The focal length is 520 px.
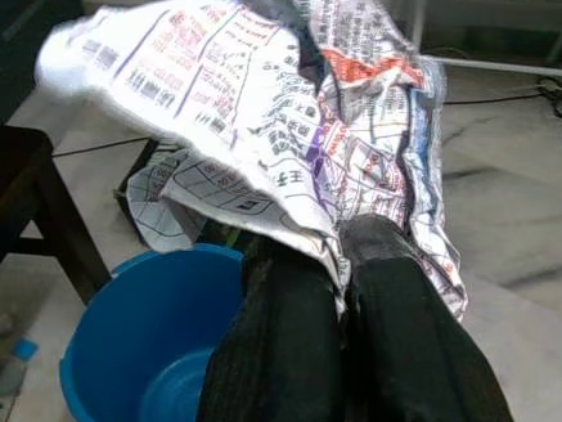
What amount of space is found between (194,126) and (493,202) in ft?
3.518

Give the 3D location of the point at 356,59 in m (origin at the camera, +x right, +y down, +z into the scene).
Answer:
(0.017, -0.034, 0.116)

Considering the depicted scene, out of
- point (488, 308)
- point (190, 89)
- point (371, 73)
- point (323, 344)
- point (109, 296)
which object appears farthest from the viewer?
point (488, 308)

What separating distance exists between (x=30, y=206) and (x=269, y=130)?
22.38 inches

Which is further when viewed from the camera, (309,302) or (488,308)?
(488,308)

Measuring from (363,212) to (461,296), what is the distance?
3.1 centimetres

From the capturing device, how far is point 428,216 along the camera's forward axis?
0.115m

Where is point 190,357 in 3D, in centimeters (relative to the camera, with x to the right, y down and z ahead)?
(-14.6, 23.7, 84.7)

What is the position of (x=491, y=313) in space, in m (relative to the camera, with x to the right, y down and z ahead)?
(0.363, 0.176, 0.890)

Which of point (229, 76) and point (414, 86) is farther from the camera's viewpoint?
point (414, 86)

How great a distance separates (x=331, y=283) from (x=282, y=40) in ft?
0.187

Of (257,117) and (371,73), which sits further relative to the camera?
(371,73)

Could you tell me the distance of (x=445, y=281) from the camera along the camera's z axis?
113mm

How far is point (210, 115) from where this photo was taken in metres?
0.086

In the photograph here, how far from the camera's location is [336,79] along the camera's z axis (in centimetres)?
11.2

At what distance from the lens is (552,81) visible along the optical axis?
132.3 centimetres

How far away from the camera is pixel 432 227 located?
4.51 inches

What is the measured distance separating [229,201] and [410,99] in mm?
60

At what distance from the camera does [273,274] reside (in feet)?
0.227

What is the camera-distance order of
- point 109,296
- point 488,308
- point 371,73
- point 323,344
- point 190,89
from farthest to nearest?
point 488,308 → point 109,296 → point 371,73 → point 190,89 → point 323,344

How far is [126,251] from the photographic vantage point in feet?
3.300

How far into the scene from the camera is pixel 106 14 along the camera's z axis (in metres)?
0.076

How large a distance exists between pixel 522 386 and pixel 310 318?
2.876 feet
